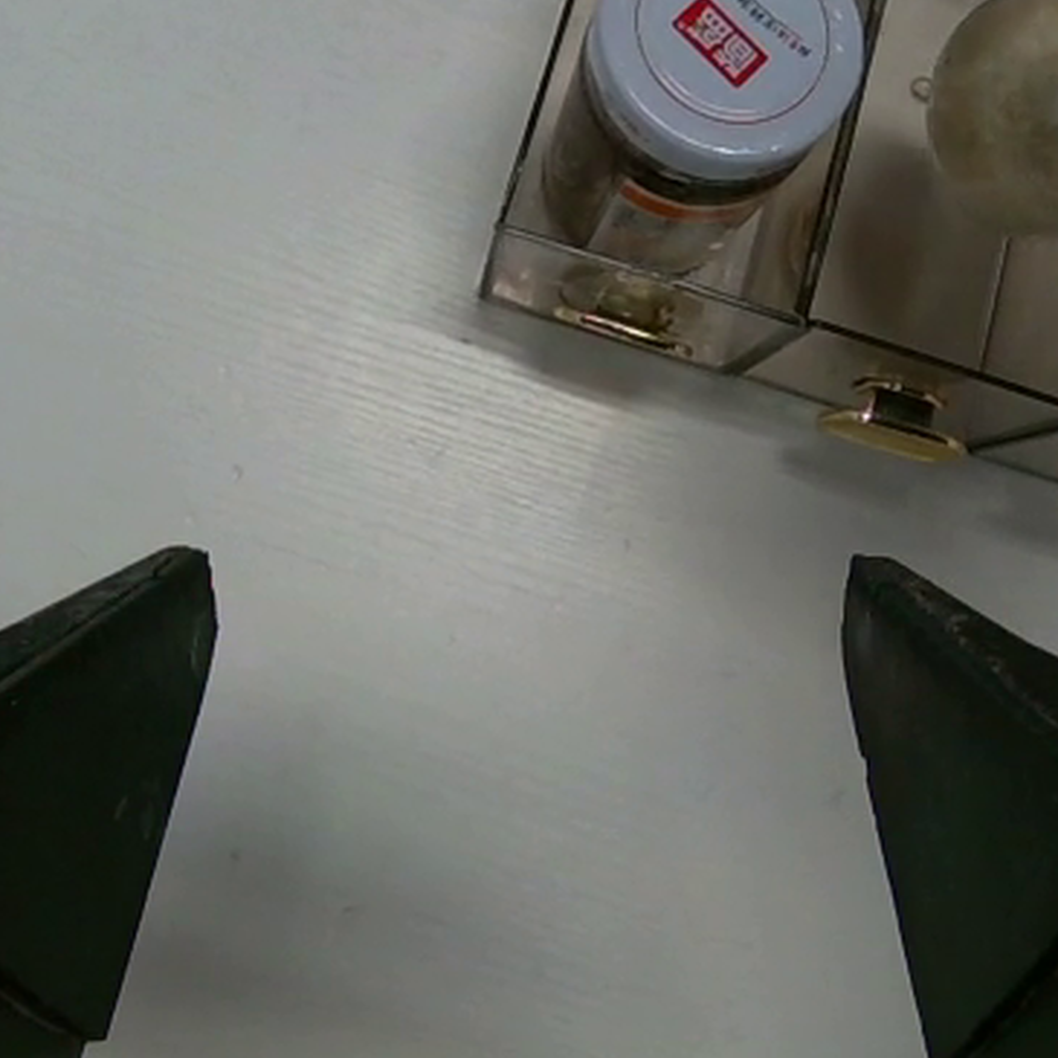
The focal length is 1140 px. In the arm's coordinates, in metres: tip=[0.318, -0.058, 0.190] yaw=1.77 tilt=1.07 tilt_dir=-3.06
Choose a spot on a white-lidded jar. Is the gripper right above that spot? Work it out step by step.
White-lidded jar: at (723, 39)
Spot straight below the gripper: (416, 612)
Gap right in the image: about 0.055 m
Gap up in the image: about 0.122 m
Image right, in the arm's axes = (cos(yaw), sin(yaw)) = (cos(1.77), sin(1.77)) = (-0.198, 0.980)
Image up, in the arm's axes = (-sin(yaw), cos(yaw)) = (-0.980, -0.198)
Move = gap right * image right + gap up * image up = 0.055 * (-0.198, 0.980) + 0.122 * (-0.980, -0.198) = (-0.130, 0.030) m
Target = tip + move = (0.318, -0.058) + (-0.130, 0.030) = (0.188, -0.028) m
Distance to move = sqrt((-0.130)^2 + 0.030^2) = 0.133 m
Lined up (within 0.02 m)? 0.133 >= 0.02, so no
